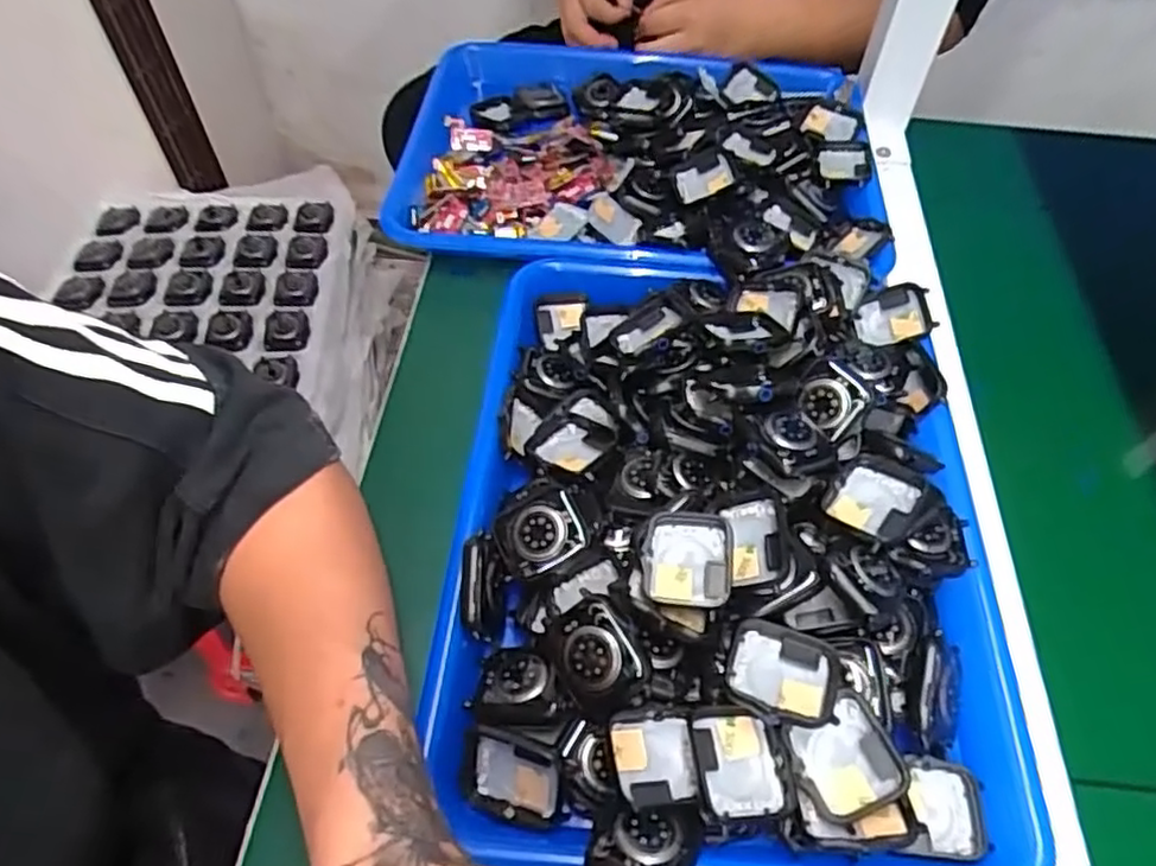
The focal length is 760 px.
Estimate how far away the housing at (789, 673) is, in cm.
30.6
